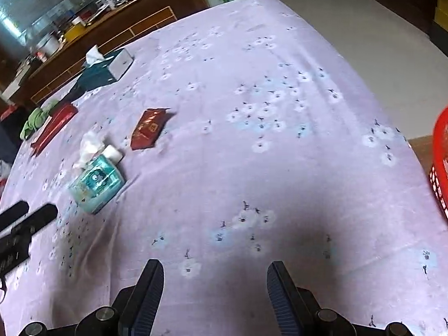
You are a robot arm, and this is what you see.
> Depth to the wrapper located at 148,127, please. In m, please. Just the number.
0.348
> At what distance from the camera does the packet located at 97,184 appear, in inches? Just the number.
13.0
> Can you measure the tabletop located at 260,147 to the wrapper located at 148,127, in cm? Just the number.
16.9
